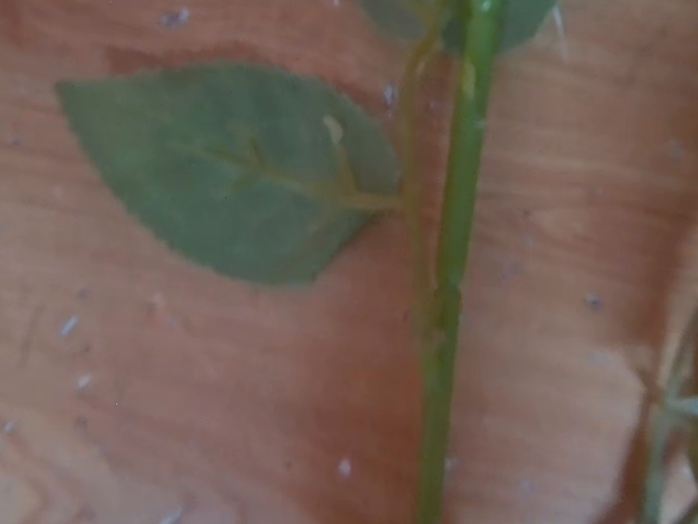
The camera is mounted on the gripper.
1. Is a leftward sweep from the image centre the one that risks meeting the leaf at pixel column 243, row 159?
yes
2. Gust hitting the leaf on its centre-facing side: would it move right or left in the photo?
left
